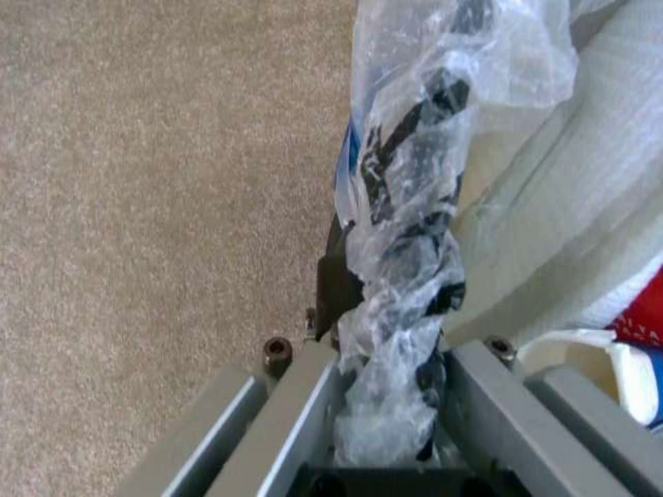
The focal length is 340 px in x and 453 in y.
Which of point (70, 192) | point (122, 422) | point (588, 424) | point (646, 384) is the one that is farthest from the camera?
point (70, 192)

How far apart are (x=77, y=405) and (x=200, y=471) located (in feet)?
1.003

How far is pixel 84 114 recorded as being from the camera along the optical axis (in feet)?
1.133

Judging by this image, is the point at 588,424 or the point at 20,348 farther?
the point at 20,348

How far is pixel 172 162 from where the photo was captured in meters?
0.342

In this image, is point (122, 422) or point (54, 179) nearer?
point (122, 422)

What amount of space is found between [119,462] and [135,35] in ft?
1.073

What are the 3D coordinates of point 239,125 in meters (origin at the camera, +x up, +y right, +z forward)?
(0.099, -0.095, 0.352)

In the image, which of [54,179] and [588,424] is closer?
[588,424]

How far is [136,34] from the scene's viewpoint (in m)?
0.365

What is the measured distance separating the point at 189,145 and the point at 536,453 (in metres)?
0.354

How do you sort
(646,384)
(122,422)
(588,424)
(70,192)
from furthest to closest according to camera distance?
1. (70,192)
2. (122,422)
3. (646,384)
4. (588,424)

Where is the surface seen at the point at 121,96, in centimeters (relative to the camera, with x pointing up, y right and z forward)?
(12.3, -22.0, 35.2)

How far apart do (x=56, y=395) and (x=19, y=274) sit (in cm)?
9.6

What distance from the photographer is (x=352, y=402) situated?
9.0cm

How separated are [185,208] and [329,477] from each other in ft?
1.010

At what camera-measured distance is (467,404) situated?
0.088 metres

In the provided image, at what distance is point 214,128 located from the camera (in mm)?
350

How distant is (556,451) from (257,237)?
294mm

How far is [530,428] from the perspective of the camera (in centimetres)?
7.2

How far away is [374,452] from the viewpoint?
0.286ft

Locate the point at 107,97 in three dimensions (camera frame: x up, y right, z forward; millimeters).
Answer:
(122, -235, 350)

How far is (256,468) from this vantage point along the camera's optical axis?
66 mm
